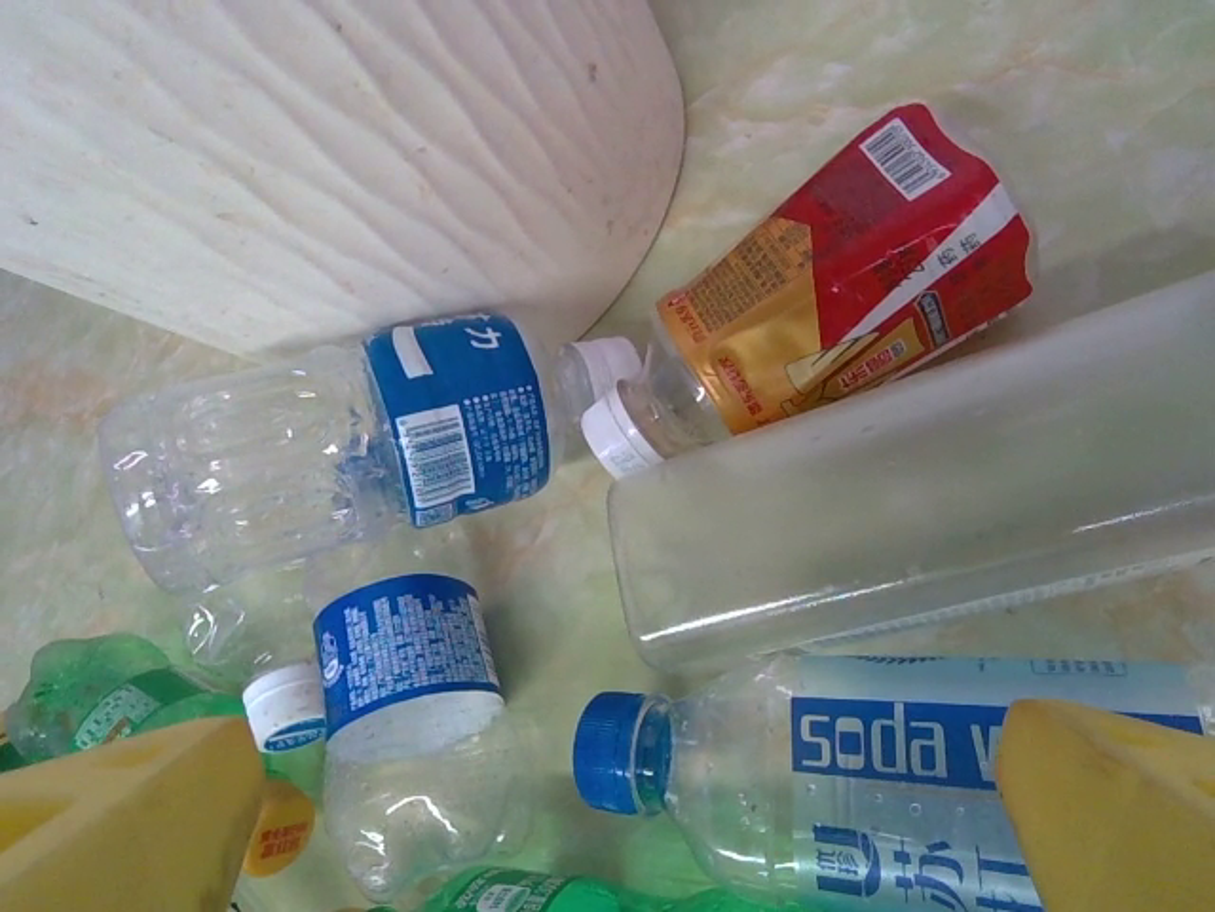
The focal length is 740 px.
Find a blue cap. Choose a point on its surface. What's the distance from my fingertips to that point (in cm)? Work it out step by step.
Where the fingertips would meet: pixel (626, 747), depth ≈ 9.3 cm
Blue cap: pixel (610, 721), depth ≈ 20.2 cm
Ahead = object depth - fingertip depth = 20.2 - 9.3 = 10.9 cm
Right of the fingertips ≈ -0.2 cm
Down from the fingertips ≈ 3.6 cm
Distance = √(ahead² + right² + down²) = √(10.9² + (-0.2)² + 3.6²) = 11.5 cm
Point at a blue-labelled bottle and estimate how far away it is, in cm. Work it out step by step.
Position in the image: (431, 422)
Edges: (351, 346), (400, 520)
Size in pixels = √((400 - 351)² + (520 - 346)²) = 181 px
Physical size ≈ 5.5 cm
Distance = focal length · physical size / size in pixels = 740 · 5.5 / 181 = 22.5 cm
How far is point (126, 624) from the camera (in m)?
0.390
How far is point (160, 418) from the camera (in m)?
0.204
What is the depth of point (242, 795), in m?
0.091
